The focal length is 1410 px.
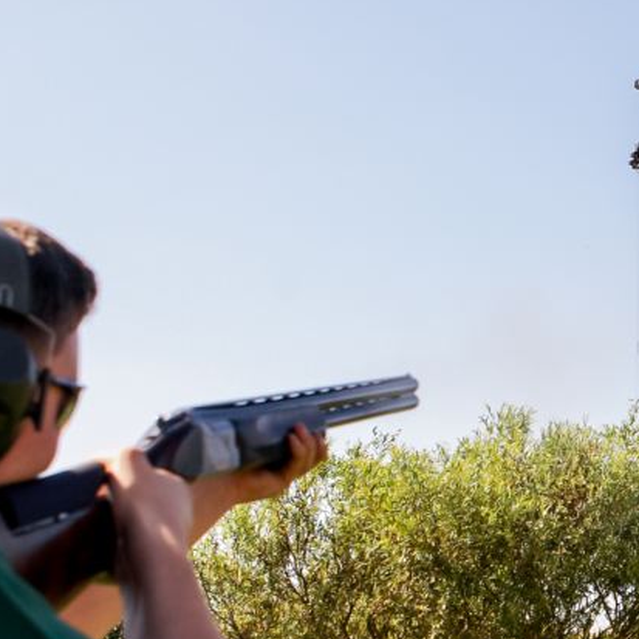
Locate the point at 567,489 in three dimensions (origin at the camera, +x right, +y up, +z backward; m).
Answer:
(3.07, -2.11, -17.27)

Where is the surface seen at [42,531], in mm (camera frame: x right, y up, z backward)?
(-390, -299, -1988)

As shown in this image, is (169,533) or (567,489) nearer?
(169,533)

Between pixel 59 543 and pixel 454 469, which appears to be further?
pixel 454 469

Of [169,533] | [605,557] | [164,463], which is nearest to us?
[169,533]

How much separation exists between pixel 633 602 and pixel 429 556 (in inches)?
107

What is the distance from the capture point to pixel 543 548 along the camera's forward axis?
1680 cm

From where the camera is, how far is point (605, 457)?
58.1ft

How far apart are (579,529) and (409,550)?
6.88 ft

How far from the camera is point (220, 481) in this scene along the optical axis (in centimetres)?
272

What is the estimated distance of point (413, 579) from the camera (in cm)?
1701

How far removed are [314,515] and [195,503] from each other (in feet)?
49.9

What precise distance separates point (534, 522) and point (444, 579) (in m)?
1.29

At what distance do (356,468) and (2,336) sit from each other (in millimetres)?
15755

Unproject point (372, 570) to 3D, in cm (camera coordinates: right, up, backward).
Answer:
(65, -312, -1737)

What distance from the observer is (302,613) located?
17.5 m

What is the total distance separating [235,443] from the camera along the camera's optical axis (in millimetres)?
2762

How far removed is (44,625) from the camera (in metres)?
1.50

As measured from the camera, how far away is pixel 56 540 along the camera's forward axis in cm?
201

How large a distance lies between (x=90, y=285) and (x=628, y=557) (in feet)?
50.8

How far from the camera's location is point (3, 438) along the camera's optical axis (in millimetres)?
1974

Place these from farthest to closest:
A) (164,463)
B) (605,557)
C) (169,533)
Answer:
(605,557) → (164,463) → (169,533)

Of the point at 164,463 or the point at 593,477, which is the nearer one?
the point at 164,463
